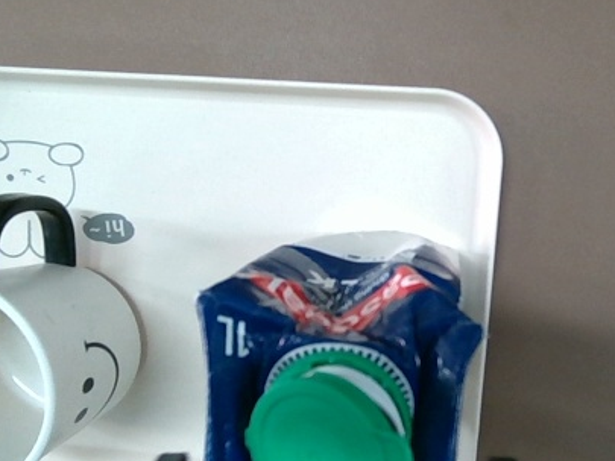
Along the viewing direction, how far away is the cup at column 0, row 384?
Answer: about 31.9 cm
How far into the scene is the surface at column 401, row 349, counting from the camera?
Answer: about 11.4 cm
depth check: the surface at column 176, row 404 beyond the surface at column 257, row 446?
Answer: yes
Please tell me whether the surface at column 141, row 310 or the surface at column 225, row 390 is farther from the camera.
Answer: the surface at column 141, row 310
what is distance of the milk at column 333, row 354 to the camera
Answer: about 11.0 cm
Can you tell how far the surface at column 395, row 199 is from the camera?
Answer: about 29.7 cm
